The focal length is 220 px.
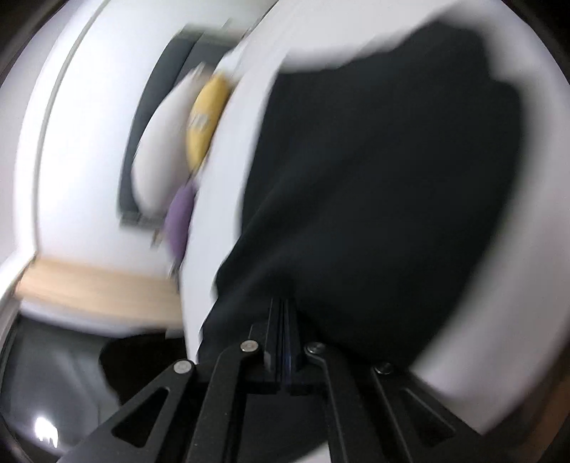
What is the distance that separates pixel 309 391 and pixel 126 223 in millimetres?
2012

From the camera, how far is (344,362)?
70 mm

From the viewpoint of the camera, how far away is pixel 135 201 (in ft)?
4.879

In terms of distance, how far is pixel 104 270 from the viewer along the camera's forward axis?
5.201 ft

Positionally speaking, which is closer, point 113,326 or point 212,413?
point 212,413

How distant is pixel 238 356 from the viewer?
0.075 metres

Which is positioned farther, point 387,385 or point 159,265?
point 159,265

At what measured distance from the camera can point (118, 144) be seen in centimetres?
126.5

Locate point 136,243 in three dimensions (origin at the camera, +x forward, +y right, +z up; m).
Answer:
(1.694, -1.375, -0.010)

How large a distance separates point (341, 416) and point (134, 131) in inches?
76.51

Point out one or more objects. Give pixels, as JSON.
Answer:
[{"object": "white pillow", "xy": [160, 150]}]

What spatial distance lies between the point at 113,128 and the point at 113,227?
873 mm

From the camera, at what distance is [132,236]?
5.396 ft

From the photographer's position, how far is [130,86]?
3.552 feet

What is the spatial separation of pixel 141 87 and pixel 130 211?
1.053m

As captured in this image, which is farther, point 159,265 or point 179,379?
point 159,265

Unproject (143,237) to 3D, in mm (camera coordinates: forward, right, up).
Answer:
(1707, -1307, 42)

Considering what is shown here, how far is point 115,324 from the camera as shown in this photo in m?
1.199
